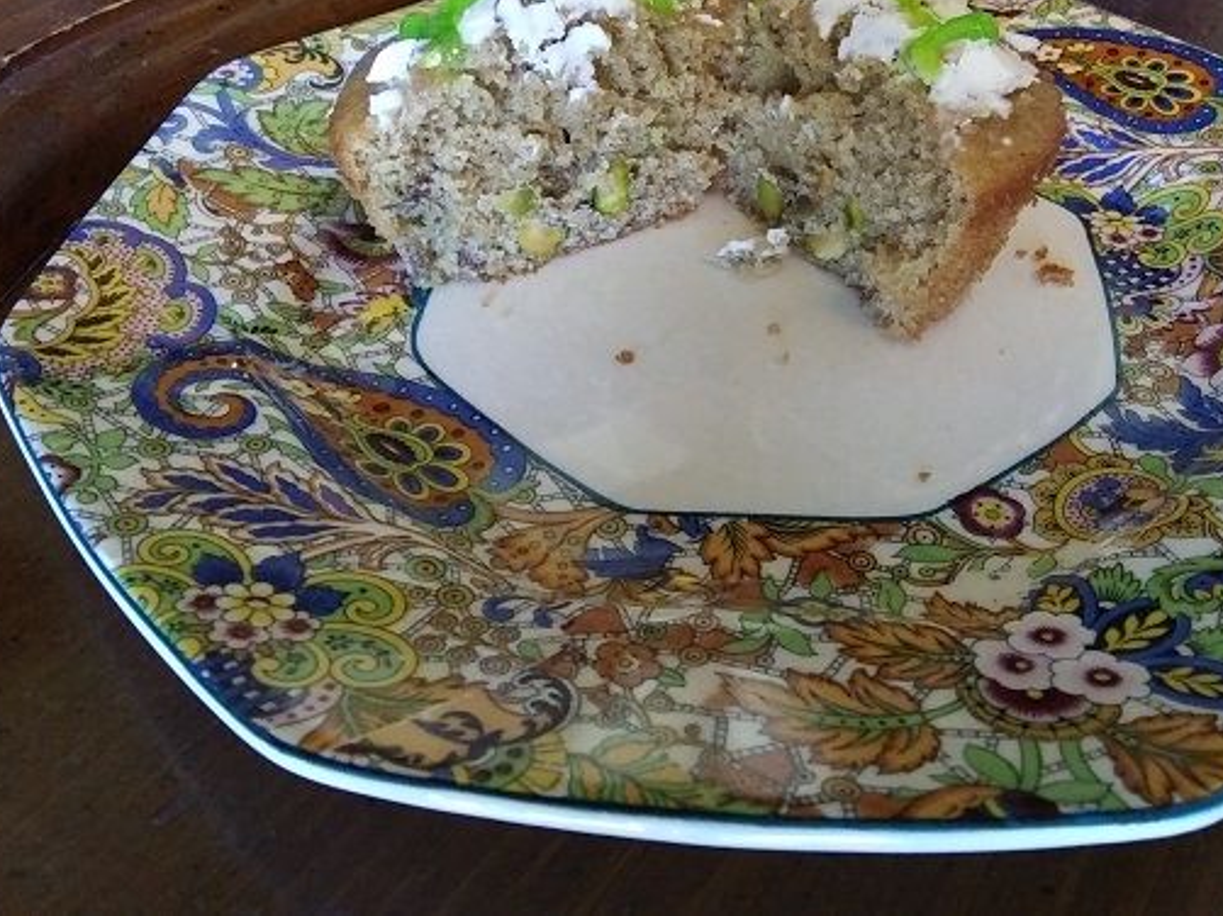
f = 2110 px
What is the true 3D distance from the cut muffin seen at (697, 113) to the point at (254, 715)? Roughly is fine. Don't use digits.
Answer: thirteen centimetres
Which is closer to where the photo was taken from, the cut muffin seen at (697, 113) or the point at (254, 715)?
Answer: the point at (254, 715)
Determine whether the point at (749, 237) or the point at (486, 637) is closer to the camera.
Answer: the point at (486, 637)
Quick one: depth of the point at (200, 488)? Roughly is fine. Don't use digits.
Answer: twenty-five centimetres
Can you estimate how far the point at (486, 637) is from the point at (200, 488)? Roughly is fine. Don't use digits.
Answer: four centimetres
